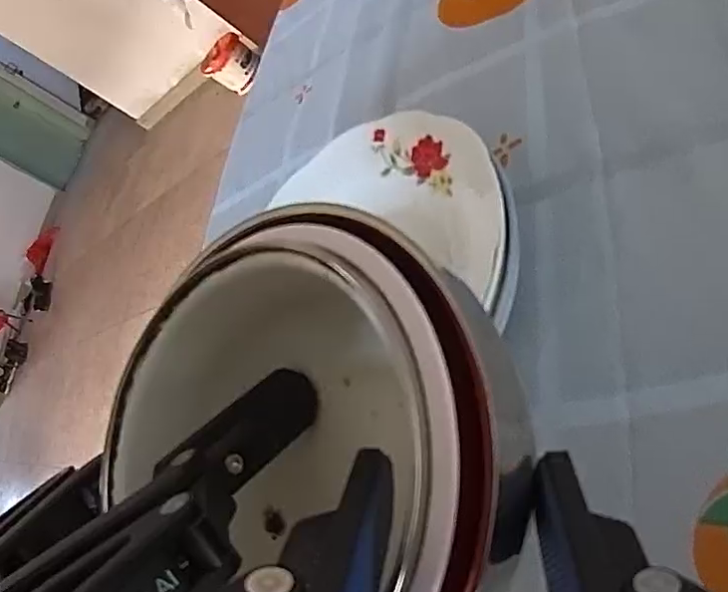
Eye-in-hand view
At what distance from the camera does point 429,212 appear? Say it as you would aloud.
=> two hundred seventy-nine millimetres
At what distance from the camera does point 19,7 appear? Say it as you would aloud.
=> three thousand seventy-eight millimetres
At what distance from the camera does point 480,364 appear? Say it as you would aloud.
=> one hundred nine millimetres
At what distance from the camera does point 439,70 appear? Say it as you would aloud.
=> three hundred sixty-one millimetres
